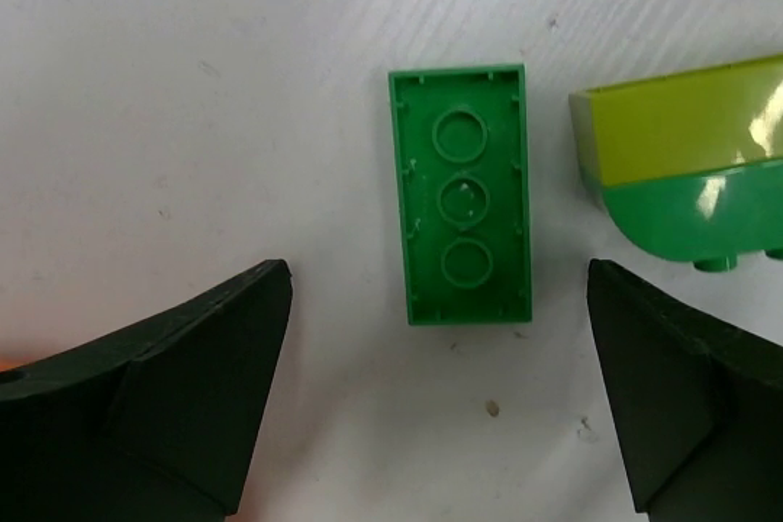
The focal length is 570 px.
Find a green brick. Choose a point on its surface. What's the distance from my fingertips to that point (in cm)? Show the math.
Where the fingertips would meet: pixel (434, 273), depth ≈ 14.9 cm
Green brick: pixel (460, 119), depth ≈ 13.7 cm
Forward = object depth - fingertip depth = 13.7 - 14.9 = -1.2 cm
Right of the fingertips ≈ 0.7 cm
Down from the fingertips ≈ -3.8 cm
Distance = √(forward² + right² + down²) = √((-1.2)² + 0.7² + (-3.8)²) = 4.0 cm
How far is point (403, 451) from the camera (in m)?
0.17
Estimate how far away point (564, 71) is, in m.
0.14
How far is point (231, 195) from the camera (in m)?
0.15
